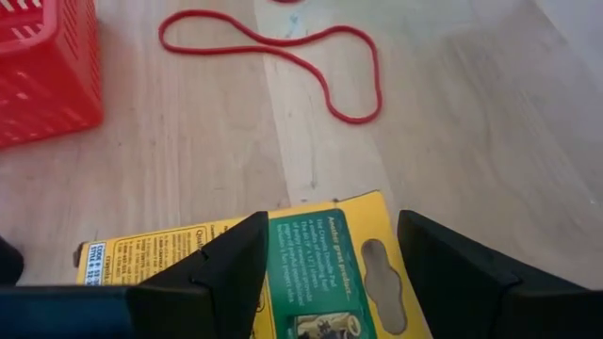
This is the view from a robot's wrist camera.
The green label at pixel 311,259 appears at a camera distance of 115 mm.
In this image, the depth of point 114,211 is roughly 132 mm.
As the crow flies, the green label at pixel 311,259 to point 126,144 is 106 mm.
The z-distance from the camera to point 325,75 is 176 mm.
